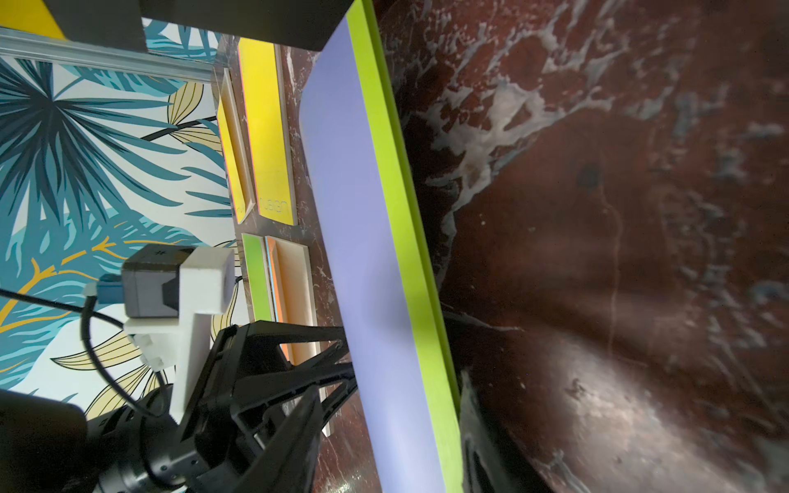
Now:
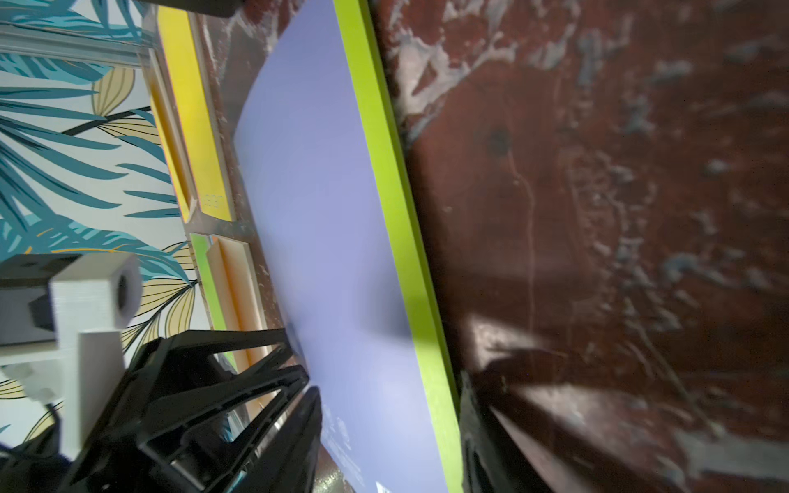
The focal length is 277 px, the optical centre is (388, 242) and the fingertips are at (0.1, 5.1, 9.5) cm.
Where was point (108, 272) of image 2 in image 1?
[220, 264]
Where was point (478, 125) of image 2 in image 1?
[570, 160]
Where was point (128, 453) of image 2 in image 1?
[221, 422]
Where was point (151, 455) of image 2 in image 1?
[240, 426]
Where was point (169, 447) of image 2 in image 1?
[252, 421]
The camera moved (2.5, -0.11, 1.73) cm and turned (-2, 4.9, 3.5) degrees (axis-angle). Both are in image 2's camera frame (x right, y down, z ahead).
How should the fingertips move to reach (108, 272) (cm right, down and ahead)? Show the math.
Match in image 1: (220, 264)
Lens distortion: small
Without the rotation = (220, 264) rotated by (2, -4.9, -3.5) degrees = (188, 267)
Parallax in x = 188 - 108 = 80 px
Pixels from centre = 188 - 388 = -200 px
Depth = (focal length × move right - pixels from centre × move ahead) / parallax = (277 × 2.5 - (-200) × 1.73) / 80 = (692.5 - (-346)) / 80 = 1038.5 / 80 = 13.0 cm
Right of the camera = (x - centre x) × depth / focal length = (108 - 388) × 13.0 / 277 = -13.1 cm
Down from the camera = (y - centre y) × depth / focal length = (272 - 242) × 13.0 / 277 = 1.4 cm
From the fingertips = (right, down, depth) - fingertips = (-13.1, 1.4, 13.0) - (0.1, 5.1, 9.5) = (-13.2, -3.7, 3.5) cm
Between the fingers? no
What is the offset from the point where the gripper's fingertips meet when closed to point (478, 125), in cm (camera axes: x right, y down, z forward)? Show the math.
Match in image 1: (570, 160)
Lens distortion: small
Without the rotation = (570, 160) rotated by (2, -4.9, -3.5) degrees = (534, 144)
Parallax in x = 534 - 478 = 56 px
Pixels from centre = 534 - 388 = 146 px
Depth = (focal length × move right - pixels from centre × move ahead) / parallax = (277 × 2.5 - 146 × 1.73) / 56 = (692.5 - 252.58) / 56 = 439.92 / 56 = 7.9 cm
Right of the camera ≈ 2.6 cm
Down from the camera ≈ -3.1 cm
From the fingertips = (right, down, depth) - fingertips = (2.6, -3.1, 7.9) - (0.1, 5.1, 9.5) = (2.5, -8.2, -1.6) cm
Between the fingers? no
